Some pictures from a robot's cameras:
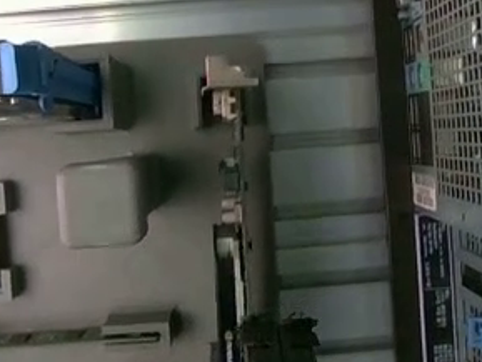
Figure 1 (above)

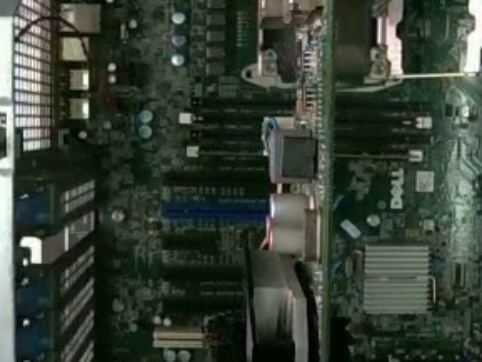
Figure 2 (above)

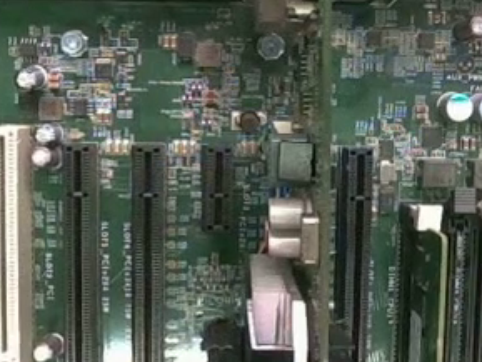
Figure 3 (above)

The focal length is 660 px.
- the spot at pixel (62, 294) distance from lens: 0.200 metres
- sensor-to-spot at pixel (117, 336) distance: 0.203 metres
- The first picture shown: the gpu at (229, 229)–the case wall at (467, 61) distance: 0.126 metres
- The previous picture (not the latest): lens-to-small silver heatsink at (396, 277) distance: 0.427 metres
